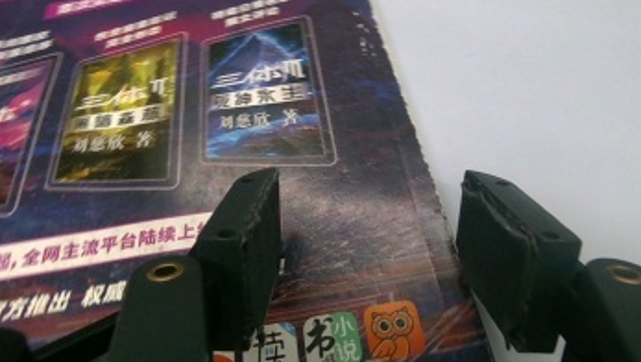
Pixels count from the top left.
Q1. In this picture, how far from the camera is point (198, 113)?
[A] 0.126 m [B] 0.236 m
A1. A

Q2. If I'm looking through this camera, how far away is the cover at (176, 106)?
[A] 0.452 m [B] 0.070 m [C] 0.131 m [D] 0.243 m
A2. C

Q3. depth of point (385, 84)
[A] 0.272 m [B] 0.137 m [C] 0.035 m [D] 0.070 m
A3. B

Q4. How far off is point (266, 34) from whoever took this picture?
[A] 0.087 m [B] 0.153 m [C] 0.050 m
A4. B

